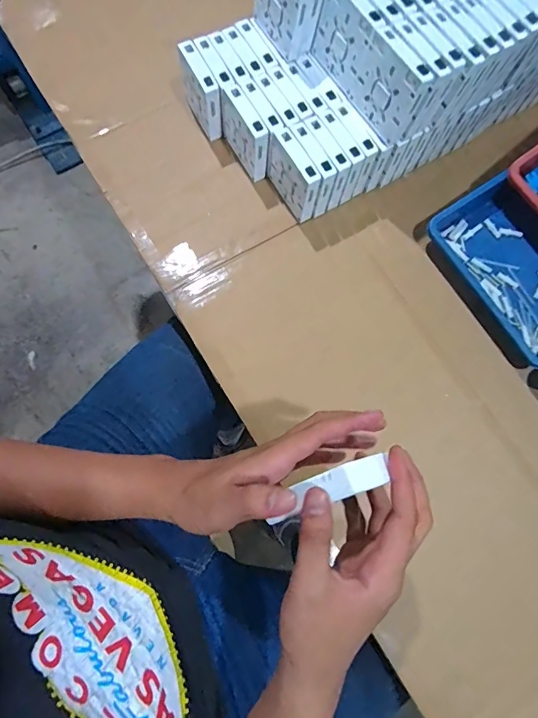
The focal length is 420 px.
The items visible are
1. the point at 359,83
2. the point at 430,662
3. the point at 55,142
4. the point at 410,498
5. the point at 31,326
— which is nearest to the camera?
the point at 410,498

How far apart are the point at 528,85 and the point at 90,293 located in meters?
1.174

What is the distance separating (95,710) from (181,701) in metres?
0.091

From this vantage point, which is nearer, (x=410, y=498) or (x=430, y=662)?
(x=410, y=498)

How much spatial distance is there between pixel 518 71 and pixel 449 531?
0.579 metres

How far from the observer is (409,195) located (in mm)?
616

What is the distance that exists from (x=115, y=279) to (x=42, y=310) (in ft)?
0.803

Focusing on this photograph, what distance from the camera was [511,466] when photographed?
50.3 centimetres

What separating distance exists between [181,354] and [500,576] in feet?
1.528

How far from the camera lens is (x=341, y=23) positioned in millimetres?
504

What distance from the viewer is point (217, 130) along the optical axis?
1.996ft

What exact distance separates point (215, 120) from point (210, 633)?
2.055ft

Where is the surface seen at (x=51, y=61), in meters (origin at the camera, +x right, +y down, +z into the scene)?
(-0.364, -0.496, 0.708)

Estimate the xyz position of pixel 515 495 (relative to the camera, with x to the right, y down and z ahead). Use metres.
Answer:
(0.288, 0.159, 0.494)

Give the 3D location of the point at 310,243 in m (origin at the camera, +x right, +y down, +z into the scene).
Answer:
(0.057, -0.161, 0.588)

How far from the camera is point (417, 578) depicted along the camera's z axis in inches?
19.15

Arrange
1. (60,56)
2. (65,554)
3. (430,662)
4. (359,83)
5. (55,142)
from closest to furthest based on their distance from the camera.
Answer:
1. (65,554)
2. (430,662)
3. (359,83)
4. (60,56)
5. (55,142)

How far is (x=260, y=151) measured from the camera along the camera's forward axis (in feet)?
1.830

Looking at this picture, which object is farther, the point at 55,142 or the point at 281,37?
the point at 55,142

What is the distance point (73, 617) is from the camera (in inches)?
11.20

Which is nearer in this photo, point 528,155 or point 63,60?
point 528,155

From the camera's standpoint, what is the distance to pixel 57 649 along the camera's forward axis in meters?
0.263

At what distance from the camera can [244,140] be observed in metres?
0.568
